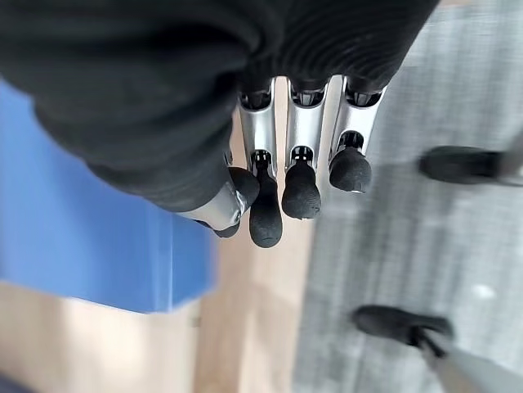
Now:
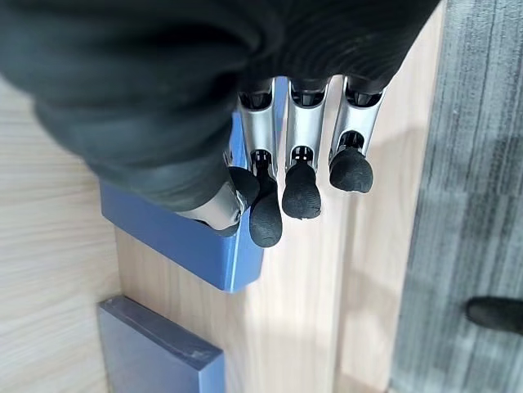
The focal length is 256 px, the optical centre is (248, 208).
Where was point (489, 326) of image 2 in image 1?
[373, 334]
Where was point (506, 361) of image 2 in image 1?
[388, 367]
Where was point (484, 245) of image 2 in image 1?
[368, 258]
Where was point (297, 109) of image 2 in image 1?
on the gripper
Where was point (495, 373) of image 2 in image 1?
[380, 380]
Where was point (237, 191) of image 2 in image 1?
on the gripper
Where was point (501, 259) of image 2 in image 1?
[382, 270]
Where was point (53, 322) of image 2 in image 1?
out of view
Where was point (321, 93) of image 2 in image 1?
on the gripper
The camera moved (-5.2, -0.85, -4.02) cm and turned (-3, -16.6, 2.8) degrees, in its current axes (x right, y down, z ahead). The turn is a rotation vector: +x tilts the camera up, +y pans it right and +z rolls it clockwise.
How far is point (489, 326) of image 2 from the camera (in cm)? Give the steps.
Same point in image 1: (373, 334)
Lens distortion: small
With the camera's turn undone = (373, 334) rotated by (3, 16.6, -2.8) degrees = (486, 334)
Parallax in y = 334 - 326 = 8 px, too small to triangulate
Depth by eye ~ 50.2 cm
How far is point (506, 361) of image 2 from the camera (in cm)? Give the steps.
Same point in image 1: (388, 367)
Lens distortion: too large to triangulate
Depth by eye ~ 49.8 cm
